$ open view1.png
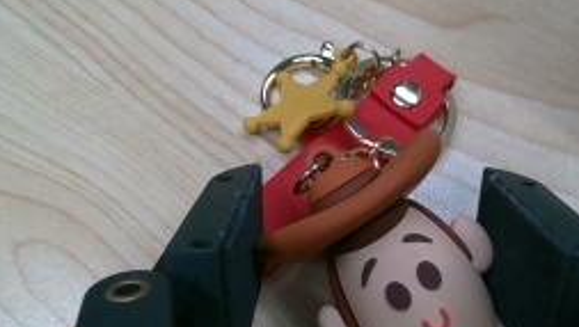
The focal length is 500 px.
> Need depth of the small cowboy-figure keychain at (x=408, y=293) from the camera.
73 mm.
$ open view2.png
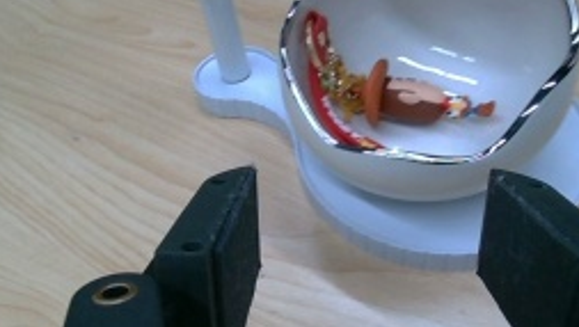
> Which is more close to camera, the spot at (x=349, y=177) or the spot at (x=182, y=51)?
The spot at (x=349, y=177).
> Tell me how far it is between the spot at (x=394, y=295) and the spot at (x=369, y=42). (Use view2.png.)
142 mm.
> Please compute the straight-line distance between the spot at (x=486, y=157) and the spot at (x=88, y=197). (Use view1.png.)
99 mm.
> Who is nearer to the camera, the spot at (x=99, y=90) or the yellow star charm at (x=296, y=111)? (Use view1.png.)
The yellow star charm at (x=296, y=111).
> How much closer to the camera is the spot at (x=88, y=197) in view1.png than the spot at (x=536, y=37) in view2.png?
105 mm.
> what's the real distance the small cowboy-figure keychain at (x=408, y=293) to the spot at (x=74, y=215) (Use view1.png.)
88 mm.
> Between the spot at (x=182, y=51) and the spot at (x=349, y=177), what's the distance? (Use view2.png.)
221 mm.
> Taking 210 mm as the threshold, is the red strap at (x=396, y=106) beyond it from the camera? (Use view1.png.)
No.
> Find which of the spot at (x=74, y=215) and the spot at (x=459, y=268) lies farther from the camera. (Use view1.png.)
The spot at (x=74, y=215).
